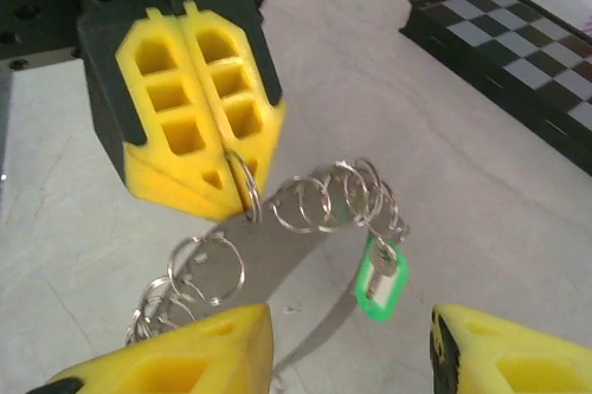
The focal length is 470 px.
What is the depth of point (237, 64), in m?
0.144
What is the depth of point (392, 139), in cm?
43.0
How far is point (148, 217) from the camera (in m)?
0.320
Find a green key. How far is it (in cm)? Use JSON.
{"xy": [383, 272], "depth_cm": 16.4}
